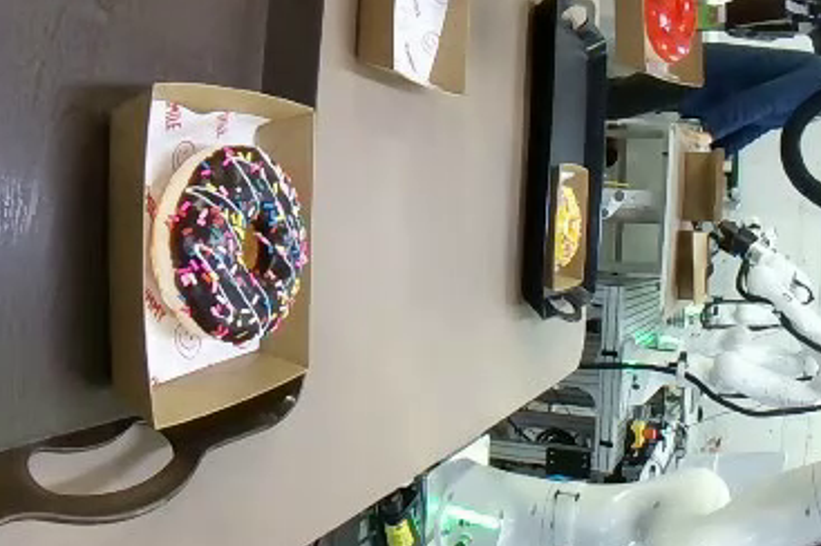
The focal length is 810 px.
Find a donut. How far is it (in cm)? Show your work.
Location: (229, 231)
Opposite edges: (230, 146), (230, 343)
Apparent size = 343 - 146 = 197 px
True size: about 9.0 cm
Distance = focal length * true size / apparent size = 810 * 9.0 / 197 = 37.0 cm
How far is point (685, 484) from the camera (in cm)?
105.6
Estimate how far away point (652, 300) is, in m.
2.73
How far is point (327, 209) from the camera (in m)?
0.50
